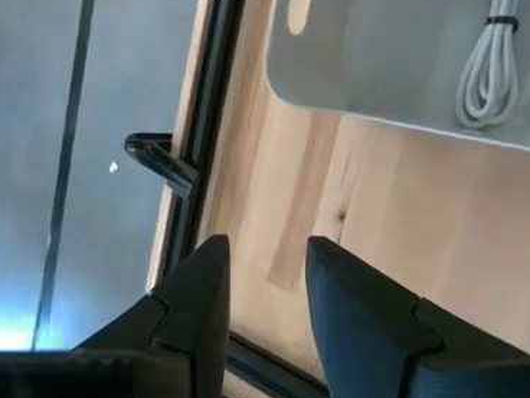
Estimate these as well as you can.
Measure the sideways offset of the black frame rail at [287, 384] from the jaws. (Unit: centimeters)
3.1 centimeters to the right.

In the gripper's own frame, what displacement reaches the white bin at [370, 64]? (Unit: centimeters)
7.8 centimeters to the right, then 2.7 centimeters up, then 20.2 centimeters forward.

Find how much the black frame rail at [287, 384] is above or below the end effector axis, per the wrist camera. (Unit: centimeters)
18.7 centimeters down.

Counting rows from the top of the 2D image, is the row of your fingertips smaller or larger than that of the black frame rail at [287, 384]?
Smaller.

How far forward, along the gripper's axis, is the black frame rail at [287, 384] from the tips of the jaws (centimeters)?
Roughly 16.1 centimeters.

